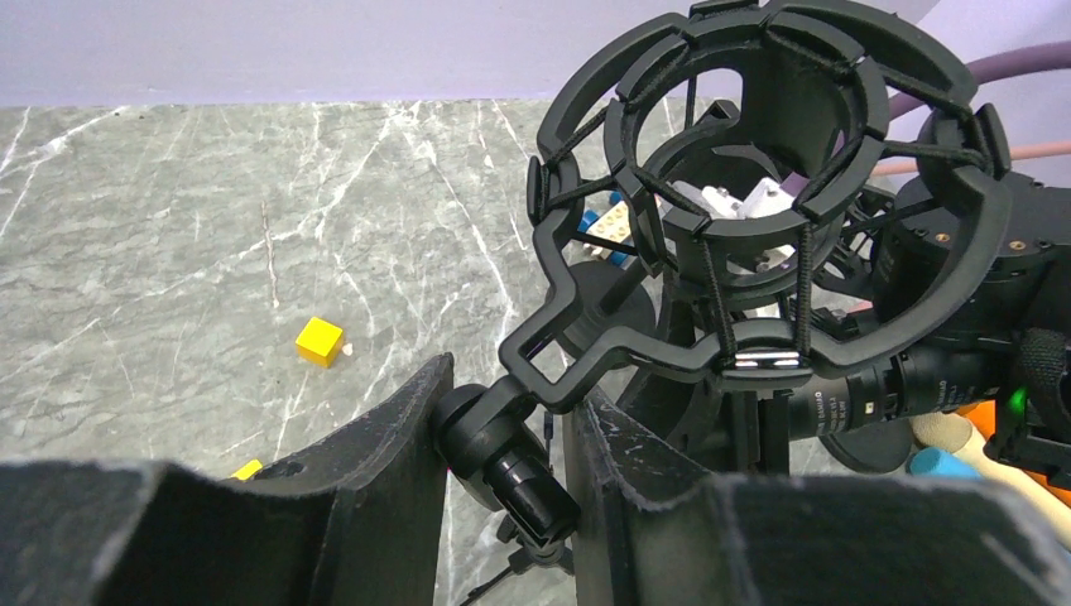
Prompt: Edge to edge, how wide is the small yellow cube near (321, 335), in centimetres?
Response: About 3.1 centimetres

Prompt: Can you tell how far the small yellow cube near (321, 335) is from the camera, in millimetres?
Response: About 412 millimetres

